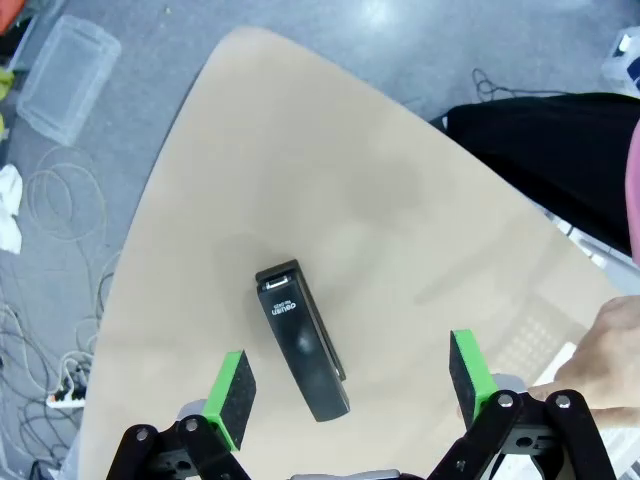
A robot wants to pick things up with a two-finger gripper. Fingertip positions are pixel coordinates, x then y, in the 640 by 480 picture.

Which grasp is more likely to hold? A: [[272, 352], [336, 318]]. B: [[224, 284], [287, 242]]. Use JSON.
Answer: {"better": "A", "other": "slips"}

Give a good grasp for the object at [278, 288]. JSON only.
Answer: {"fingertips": [[272, 350], [337, 325]]}

